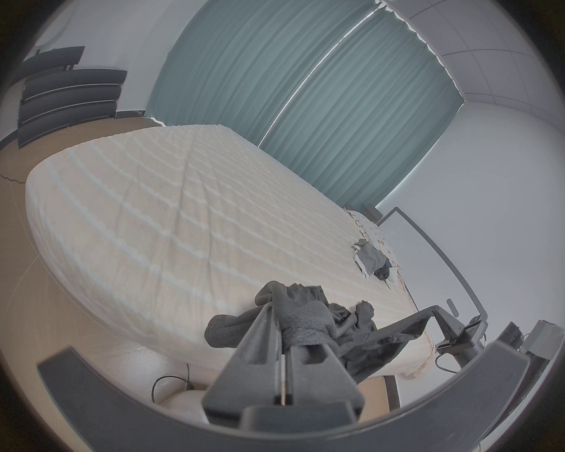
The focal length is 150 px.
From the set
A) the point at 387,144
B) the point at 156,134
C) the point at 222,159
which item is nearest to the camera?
the point at 156,134

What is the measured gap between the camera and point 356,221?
1.490m

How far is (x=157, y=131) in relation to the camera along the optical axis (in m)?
0.463

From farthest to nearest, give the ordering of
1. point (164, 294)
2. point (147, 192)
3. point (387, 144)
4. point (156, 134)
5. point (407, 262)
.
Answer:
point (387, 144) → point (407, 262) → point (156, 134) → point (147, 192) → point (164, 294)

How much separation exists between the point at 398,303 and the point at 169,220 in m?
1.183

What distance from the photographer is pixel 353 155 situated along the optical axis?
1.598 metres

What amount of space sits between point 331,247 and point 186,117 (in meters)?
2.108

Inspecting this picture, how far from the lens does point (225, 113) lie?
140.9 centimetres

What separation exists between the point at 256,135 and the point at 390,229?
183.3 cm

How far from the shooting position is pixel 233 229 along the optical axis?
1.284 feet

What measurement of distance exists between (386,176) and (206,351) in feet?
7.490

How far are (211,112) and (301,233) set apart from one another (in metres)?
1.767

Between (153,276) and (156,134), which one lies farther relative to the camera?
(156,134)

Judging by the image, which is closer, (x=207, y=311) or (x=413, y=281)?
(x=207, y=311)

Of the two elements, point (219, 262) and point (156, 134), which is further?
point (156, 134)

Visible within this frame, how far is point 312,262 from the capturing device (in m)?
0.513

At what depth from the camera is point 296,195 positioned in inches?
36.60

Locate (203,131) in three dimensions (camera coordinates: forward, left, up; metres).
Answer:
(0.780, 0.479, 0.575)

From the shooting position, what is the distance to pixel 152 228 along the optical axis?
0.246 metres

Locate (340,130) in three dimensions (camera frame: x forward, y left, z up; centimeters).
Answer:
(144.9, -64.5, 105.0)

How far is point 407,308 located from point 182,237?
51.30 inches

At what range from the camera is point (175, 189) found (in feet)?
1.136

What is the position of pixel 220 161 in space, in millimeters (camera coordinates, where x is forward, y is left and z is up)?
(631, 274, 288)
